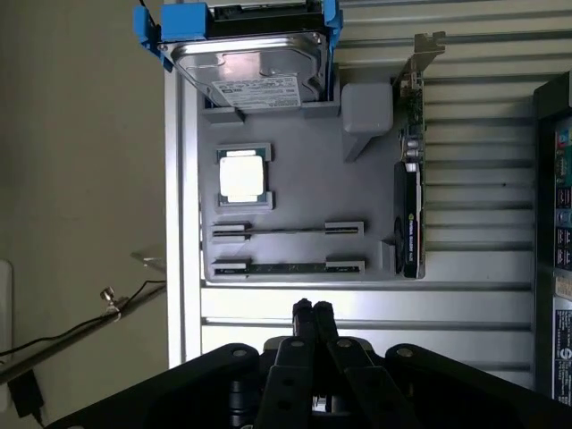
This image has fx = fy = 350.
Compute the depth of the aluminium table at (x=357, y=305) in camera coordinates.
0.348 m
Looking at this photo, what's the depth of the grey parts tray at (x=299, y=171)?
0.341 m
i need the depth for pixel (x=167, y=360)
1.266 m
